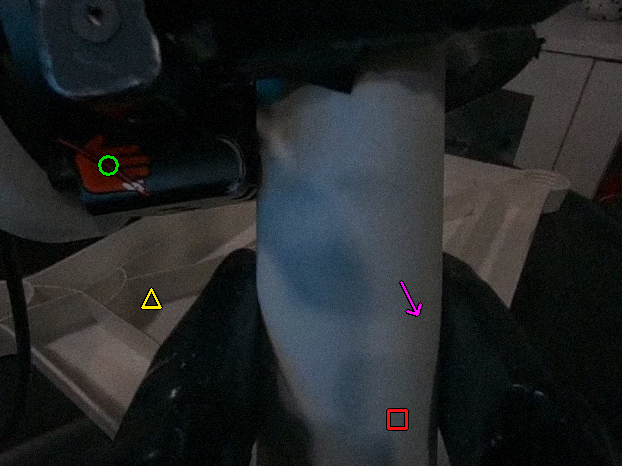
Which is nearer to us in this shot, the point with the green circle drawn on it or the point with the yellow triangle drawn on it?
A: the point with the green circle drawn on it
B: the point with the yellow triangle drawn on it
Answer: A: the point with the green circle drawn on it
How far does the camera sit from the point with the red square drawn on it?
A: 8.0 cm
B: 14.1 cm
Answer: A: 8.0 cm
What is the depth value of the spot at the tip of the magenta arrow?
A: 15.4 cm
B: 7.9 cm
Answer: B: 7.9 cm
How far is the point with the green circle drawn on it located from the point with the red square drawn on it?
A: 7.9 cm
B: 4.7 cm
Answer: A: 7.9 cm
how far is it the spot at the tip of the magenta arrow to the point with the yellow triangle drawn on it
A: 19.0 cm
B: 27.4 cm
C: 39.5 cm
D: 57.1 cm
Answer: B: 27.4 cm
